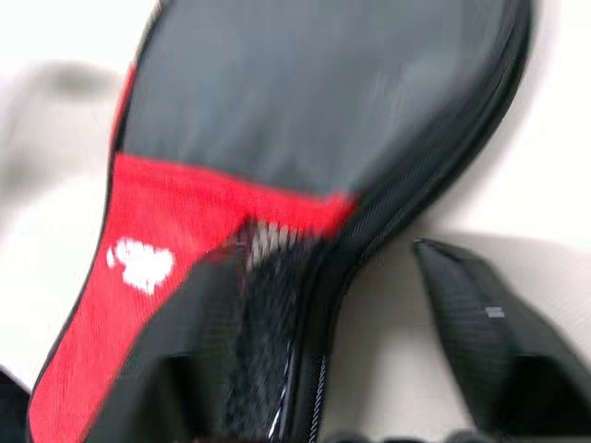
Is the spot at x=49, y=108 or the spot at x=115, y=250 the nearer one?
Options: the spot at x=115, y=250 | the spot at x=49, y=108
the spot at x=115, y=250

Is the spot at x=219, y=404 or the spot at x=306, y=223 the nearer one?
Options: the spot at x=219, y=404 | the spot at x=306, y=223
the spot at x=219, y=404

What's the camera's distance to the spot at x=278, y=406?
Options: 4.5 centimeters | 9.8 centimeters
9.8 centimeters

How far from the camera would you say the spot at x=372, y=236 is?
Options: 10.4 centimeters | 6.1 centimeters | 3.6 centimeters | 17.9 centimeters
10.4 centimeters

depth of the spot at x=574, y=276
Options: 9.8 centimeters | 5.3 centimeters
9.8 centimeters

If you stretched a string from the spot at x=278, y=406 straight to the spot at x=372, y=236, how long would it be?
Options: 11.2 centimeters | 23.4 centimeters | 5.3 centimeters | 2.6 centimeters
5.3 centimeters

